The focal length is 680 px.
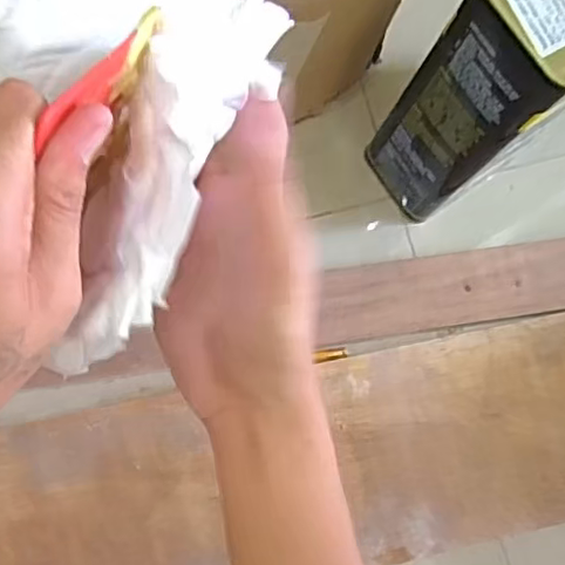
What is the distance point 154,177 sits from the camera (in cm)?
23.7

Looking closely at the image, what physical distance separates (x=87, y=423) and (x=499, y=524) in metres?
0.367

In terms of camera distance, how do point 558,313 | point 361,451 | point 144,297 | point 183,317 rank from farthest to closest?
point 558,313 → point 361,451 → point 183,317 → point 144,297

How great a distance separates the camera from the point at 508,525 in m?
0.585

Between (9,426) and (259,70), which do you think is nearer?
(259,70)

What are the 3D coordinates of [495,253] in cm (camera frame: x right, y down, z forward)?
(19.2, -2.3, 63.8)

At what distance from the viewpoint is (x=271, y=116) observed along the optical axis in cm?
30.7

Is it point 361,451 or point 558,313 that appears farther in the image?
point 558,313

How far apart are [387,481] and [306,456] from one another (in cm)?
33.1

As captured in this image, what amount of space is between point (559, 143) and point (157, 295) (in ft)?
1.826

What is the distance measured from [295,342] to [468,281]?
1.364 feet

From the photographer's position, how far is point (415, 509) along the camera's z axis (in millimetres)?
570

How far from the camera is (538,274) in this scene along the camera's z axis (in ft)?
2.107

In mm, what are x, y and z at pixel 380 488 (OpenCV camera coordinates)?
(84, 177, 569)

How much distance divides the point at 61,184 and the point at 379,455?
1.436 ft

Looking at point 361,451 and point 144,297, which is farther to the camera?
point 361,451

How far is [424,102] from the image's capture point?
1.726 feet

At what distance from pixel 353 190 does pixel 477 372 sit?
0.665 feet

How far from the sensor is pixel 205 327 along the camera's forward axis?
0.901 ft

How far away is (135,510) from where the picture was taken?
53.7 centimetres

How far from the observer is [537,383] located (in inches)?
24.08

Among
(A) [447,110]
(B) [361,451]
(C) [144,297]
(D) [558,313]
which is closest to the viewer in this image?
(C) [144,297]

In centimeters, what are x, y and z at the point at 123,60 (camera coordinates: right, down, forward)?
(-5.2, -7.1, 23.3)
